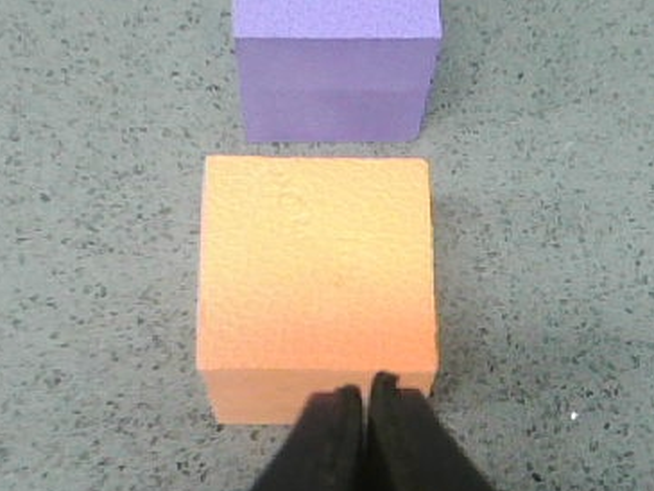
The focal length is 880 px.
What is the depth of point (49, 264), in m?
0.282
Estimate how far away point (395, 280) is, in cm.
22.2
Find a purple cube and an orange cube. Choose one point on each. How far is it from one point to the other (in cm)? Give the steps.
Purple cube: pixel (335, 2), depth ≈ 25.8 cm
Orange cube: pixel (318, 287), depth ≈ 22.0 cm
Offset in the image plane ≈ 8.2 cm
Depth offset = 25.8 − 22.0 = 3.8 cm
Total distance = √(offset in the image plane² + depth offset²) = √(8.2² + 3.8²) = 9.0 cm
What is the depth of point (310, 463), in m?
0.096
